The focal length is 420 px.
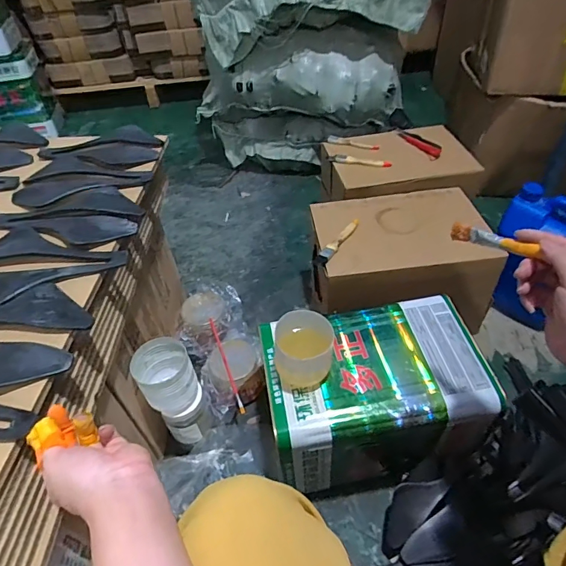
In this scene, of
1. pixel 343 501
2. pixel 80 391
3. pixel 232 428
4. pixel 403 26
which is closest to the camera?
pixel 80 391

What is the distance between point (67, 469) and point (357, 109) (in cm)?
117.3

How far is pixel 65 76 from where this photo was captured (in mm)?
1750

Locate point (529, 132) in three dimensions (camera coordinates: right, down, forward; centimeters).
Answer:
(58.5, -35.6, 99.5)

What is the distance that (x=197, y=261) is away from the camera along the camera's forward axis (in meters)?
1.168

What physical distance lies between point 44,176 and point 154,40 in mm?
1275

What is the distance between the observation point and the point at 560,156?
0.896m

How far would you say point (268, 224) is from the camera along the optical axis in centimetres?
127.9

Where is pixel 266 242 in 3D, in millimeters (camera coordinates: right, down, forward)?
(-48, -119, 1226)

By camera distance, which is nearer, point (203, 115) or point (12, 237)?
point (12, 237)

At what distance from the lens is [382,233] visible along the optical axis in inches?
34.82

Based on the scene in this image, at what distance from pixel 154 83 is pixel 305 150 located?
88.0 centimetres

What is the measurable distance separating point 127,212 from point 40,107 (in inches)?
52.15

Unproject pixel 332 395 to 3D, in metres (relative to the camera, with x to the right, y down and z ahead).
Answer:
(0.073, 0.165, 0.612)

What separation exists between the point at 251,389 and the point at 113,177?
473 millimetres

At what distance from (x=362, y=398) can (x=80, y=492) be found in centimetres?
39.9

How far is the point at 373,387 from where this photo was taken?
0.631m

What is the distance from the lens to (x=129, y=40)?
1.722m

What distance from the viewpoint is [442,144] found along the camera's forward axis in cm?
101.5

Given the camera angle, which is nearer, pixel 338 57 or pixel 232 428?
pixel 232 428

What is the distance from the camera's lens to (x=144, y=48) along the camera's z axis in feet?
5.712

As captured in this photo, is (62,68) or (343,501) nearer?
(343,501)

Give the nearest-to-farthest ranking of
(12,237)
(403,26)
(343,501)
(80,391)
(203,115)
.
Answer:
(80,391) < (12,237) < (343,501) < (403,26) < (203,115)
